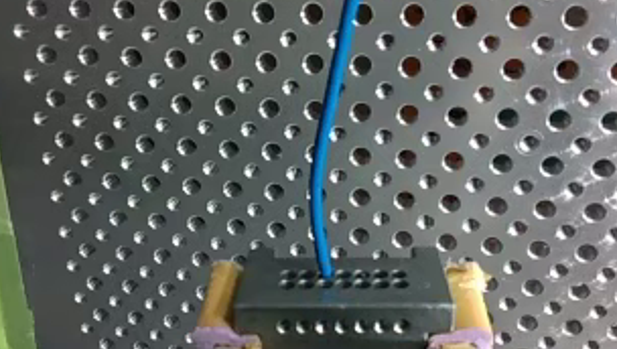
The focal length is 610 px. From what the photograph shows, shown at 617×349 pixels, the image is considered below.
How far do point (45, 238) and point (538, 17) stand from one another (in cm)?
25.3

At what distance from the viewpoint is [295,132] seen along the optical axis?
269mm

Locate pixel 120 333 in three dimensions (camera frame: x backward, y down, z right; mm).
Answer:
(-334, 86, -102)

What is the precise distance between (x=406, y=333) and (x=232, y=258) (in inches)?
7.90

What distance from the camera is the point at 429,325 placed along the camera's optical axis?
0.342ft

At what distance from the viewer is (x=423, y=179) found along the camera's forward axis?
26.6 cm

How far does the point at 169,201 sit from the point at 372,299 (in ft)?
0.67

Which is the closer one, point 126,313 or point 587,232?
point 587,232

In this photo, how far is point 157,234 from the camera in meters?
0.30

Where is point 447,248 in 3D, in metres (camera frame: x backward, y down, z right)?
(-0.277, 0.034, 0.064)

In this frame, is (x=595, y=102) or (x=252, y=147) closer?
(x=595, y=102)

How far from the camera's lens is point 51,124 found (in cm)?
28.8

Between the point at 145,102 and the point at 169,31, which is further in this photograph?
the point at 145,102

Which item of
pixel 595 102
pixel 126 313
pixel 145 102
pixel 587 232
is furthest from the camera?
pixel 126 313

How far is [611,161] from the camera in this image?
241 millimetres

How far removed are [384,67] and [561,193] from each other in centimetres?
9.1

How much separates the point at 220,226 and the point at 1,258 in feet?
0.41

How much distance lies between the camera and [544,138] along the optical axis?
243 mm

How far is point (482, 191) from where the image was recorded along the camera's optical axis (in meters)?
0.26

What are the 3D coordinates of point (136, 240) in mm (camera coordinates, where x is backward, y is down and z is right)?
(-306, 33, -85)

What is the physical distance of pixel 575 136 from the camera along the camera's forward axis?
0.787 feet

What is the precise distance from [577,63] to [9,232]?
0.28 m

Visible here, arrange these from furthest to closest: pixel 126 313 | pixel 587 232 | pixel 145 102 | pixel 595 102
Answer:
1. pixel 126 313
2. pixel 145 102
3. pixel 587 232
4. pixel 595 102
